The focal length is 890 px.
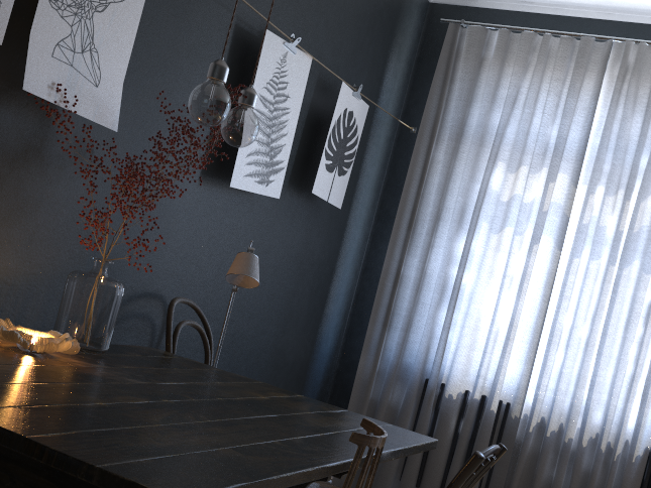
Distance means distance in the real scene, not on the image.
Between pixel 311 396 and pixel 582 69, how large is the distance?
7.76 feet

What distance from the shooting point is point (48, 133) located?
2.74 meters

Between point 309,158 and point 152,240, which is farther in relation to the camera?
point 309,158

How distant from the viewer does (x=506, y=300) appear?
498 cm

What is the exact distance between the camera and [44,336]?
2.47m

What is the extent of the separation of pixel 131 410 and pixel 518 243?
3.35 metres

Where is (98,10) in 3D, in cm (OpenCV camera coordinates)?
(-69, -71, 269)

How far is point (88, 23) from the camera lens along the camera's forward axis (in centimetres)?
266

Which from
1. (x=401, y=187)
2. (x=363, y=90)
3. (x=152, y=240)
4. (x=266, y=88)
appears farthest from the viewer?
(x=401, y=187)

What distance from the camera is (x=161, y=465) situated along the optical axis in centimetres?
158

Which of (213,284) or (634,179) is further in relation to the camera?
(634,179)

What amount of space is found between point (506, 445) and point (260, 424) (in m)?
2.87

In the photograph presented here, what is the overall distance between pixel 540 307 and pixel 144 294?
235 centimetres

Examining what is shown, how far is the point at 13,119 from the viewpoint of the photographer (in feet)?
8.51

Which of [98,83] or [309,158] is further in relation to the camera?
[309,158]

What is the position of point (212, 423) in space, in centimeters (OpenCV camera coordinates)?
(-27, 43, 209)

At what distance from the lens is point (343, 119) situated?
4.49m

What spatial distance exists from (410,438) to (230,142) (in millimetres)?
1042

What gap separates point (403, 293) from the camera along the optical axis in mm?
5207

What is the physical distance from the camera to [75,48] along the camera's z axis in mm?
2634

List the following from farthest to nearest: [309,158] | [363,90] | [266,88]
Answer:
1. [363,90]
2. [309,158]
3. [266,88]

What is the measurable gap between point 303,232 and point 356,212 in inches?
27.1

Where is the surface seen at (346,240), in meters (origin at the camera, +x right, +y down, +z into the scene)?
(0.12, -0.02, 5.17)
